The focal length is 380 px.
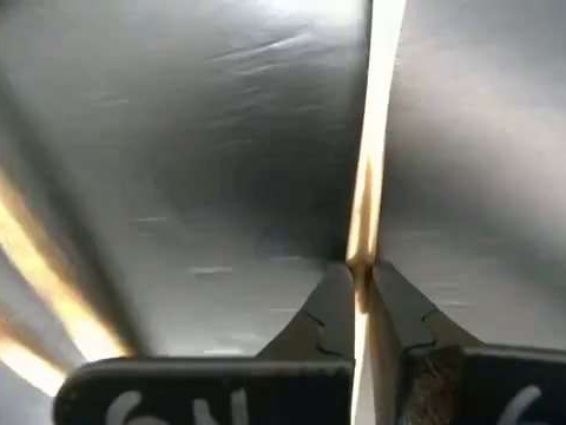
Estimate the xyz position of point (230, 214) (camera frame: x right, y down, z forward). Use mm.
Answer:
(-15, 1, 116)

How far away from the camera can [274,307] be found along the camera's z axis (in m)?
0.125

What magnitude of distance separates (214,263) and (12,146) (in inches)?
2.50

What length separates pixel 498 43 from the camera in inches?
3.99

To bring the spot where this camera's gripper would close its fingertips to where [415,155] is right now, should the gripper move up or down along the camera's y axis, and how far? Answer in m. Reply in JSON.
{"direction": "up", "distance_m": 0.036}

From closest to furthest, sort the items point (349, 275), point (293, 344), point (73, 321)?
point (293, 344) → point (349, 275) → point (73, 321)

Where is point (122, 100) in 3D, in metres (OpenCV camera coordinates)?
(-0.043, -0.030, 0.106)

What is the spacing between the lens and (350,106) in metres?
0.106

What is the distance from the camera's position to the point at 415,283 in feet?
0.404

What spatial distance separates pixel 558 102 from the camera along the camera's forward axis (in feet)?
0.348

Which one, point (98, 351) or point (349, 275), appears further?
point (98, 351)

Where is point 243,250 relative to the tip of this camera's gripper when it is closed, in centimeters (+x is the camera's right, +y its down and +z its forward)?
(-3.0, -0.7, 1.1)

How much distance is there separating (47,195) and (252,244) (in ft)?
0.196

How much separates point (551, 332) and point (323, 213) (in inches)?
3.75

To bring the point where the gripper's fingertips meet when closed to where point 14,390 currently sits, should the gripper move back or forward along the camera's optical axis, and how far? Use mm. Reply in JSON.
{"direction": "forward", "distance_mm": 26}

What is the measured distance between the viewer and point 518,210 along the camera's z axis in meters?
0.116

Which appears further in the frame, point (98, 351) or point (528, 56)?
point (98, 351)

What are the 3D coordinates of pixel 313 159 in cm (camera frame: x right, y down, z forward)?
(0.9, -1.5, 11.1)

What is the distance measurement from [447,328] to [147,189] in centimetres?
8.7

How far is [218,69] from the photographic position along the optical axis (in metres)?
0.103

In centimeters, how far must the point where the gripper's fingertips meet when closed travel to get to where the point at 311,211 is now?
2.3

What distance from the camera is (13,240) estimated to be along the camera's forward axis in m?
0.113

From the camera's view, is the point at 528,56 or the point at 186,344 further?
the point at 186,344

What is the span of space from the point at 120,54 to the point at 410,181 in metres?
0.087

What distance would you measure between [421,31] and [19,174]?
117mm

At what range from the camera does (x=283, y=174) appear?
112mm

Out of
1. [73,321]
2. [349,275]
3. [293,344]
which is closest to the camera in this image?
[293,344]
